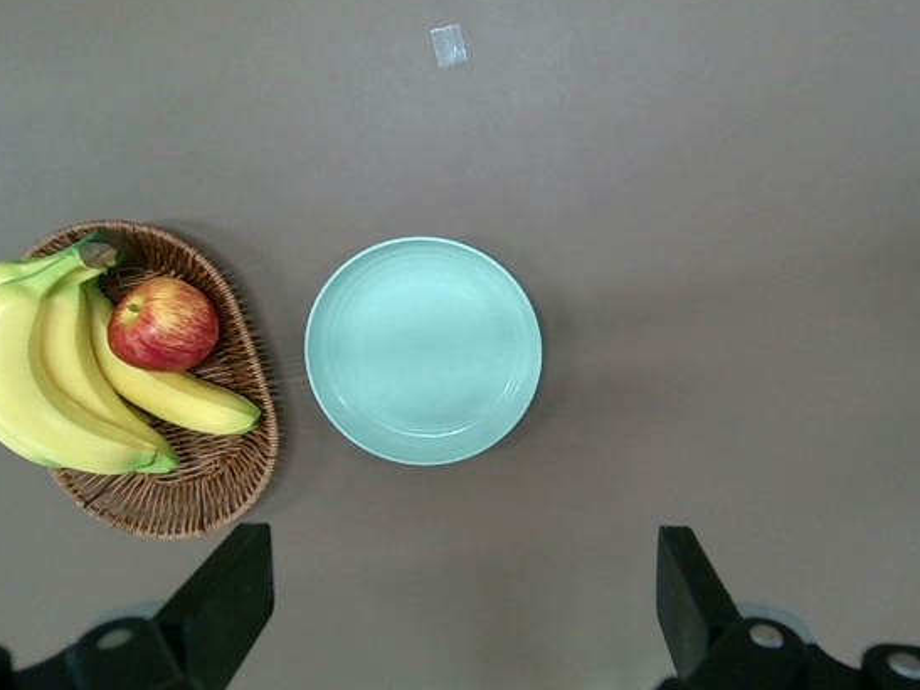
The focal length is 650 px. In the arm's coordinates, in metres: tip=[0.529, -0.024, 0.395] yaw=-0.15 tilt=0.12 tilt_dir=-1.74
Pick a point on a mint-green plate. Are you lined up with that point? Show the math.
Mint-green plate: at (422, 337)
Going straight down, the gripper lands at: (496, 273)
Gap right in the image ≈ -0.064 m
Gap up in the image ≈ -0.057 m
Image right, in the arm's axes = (cos(yaw), sin(yaw)) = (cos(-0.15), sin(-0.15)) = (0.989, -0.149)
Image up, in the arm's axes = (-sin(yaw), cos(yaw)) = (0.149, 0.989)
Move = gap right × image right + gap up × image up = -0.064 × (0.989, -0.149) + (-0.057) × (0.149, 0.989) = (-0.072, -0.047) m
New position = tip + move = (0.529, -0.024) + (-0.072, -0.047) = (0.457, -0.071) m
Length of the move = √((-0.072)² + (-0.047)²) = 0.086 m
Lined up (within 0.02 m)? 0.086 ≥ 0.02, so no
